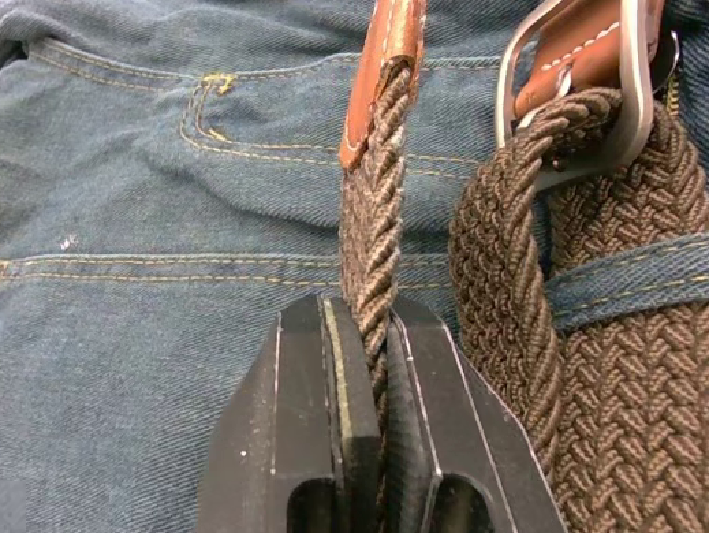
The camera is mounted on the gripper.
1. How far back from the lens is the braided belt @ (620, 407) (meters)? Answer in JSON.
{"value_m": 0.090}
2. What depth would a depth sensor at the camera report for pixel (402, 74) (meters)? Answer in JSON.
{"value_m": 0.082}
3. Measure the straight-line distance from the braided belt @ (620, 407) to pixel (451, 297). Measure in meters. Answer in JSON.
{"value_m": 0.045}
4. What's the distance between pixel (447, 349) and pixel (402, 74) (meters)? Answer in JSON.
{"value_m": 0.041}
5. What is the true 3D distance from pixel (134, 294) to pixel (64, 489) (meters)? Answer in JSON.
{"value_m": 0.058}
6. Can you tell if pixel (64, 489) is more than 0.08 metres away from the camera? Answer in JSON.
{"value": true}
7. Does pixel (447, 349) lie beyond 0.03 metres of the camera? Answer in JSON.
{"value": true}
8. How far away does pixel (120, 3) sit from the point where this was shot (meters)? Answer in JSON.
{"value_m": 0.239}
